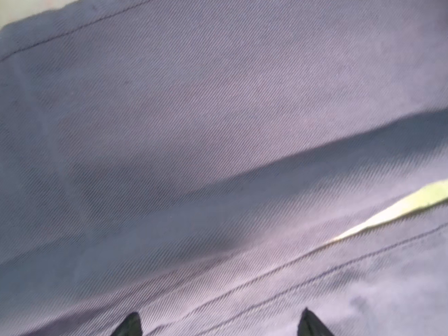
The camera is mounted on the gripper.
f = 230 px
* **left or right the fabric seen at (146, 145):** left
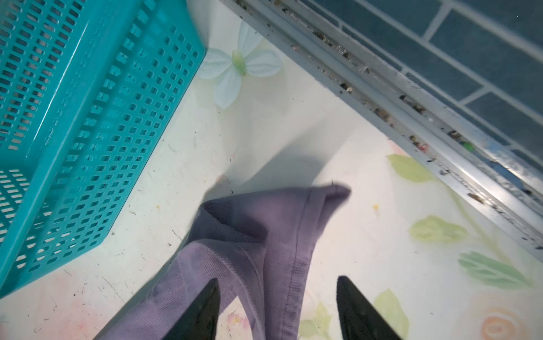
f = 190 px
* **left or right the fabric seen at (253, 236):** left
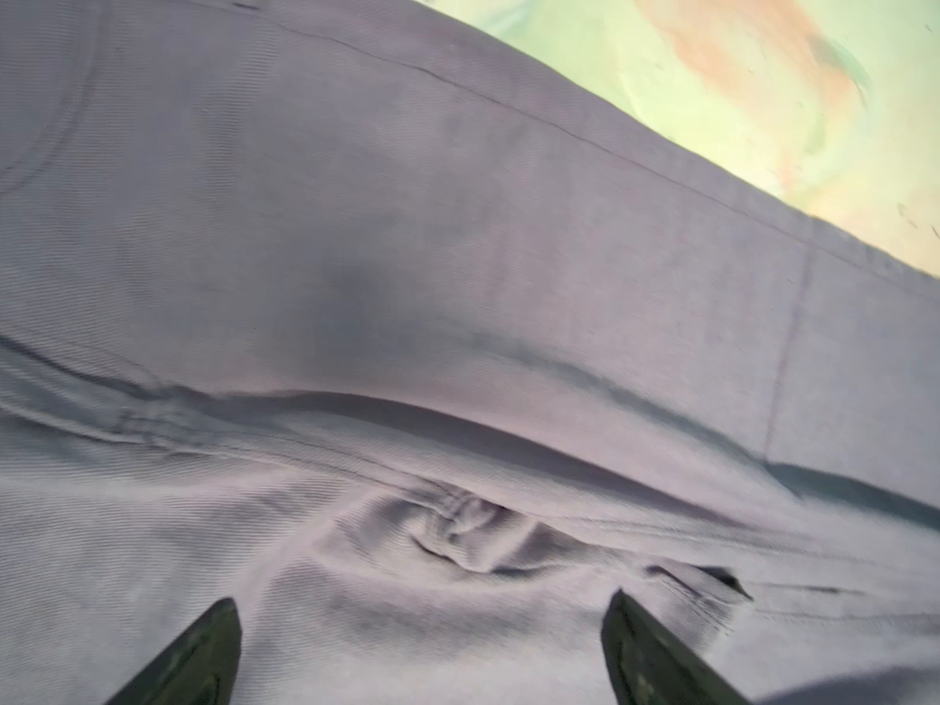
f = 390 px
* **left or right the fabric seen at (331, 333):** left
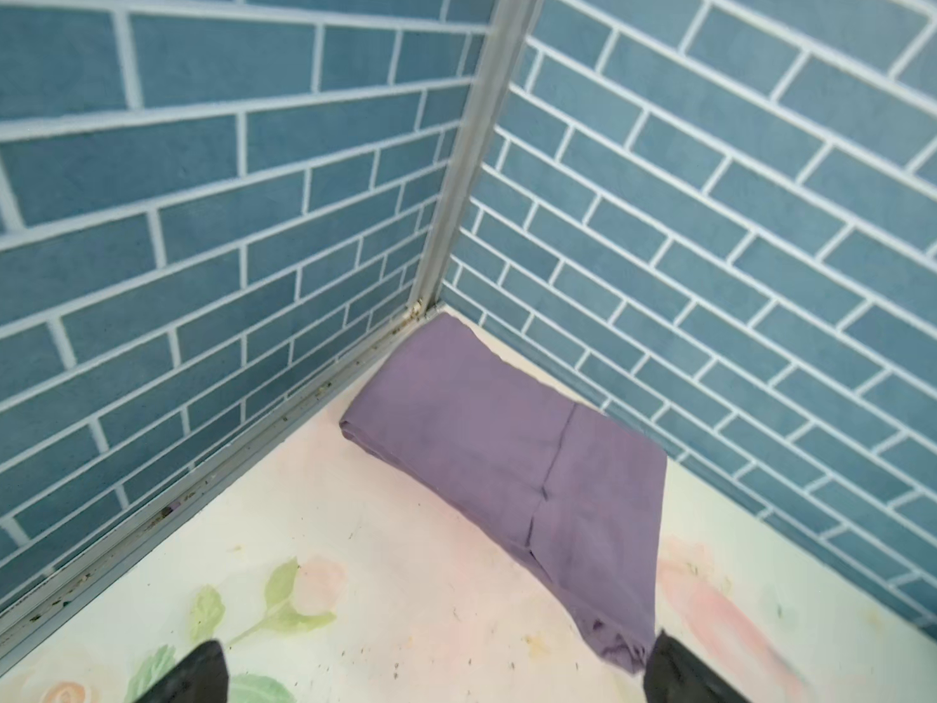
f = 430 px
* **left or right the cloth seen at (536, 465):** right
